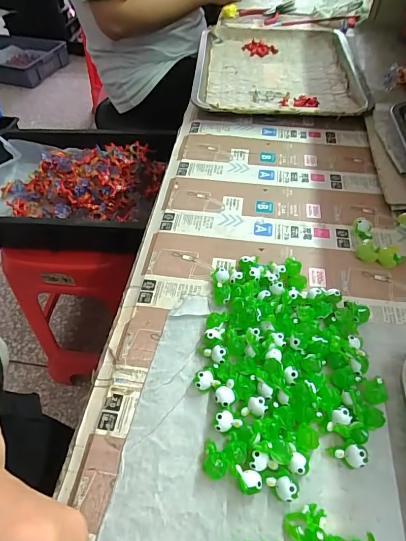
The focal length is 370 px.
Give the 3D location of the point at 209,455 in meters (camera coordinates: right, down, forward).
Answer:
(0.004, 0.127, 0.253)

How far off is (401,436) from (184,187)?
12.98 inches

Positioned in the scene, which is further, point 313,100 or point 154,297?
point 313,100

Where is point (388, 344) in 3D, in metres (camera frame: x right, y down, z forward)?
(0.158, 0.063, 0.315)

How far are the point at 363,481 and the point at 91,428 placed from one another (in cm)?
19.7

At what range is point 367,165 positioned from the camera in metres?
0.47

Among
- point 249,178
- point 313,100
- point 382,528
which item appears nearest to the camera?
point 382,528

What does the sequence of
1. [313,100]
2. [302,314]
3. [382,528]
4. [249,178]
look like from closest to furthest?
[382,528] < [302,314] < [249,178] < [313,100]

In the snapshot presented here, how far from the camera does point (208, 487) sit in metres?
0.25

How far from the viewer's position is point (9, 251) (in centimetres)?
75.8

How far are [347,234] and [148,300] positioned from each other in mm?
222

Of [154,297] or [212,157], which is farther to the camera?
[212,157]

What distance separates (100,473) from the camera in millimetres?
256

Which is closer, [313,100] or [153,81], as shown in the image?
[313,100]

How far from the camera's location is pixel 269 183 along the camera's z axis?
452 millimetres

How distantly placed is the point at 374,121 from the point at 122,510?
0.53m

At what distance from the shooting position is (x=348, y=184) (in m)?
0.45

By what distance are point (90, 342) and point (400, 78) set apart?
1058 millimetres

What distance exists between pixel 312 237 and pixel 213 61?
1.405ft

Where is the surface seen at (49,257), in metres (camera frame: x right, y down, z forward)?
(-0.310, -0.026, 0.746)

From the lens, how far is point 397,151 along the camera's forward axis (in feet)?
1.50

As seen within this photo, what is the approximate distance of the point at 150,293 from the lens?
13.80 inches

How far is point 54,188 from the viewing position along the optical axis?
2.529ft
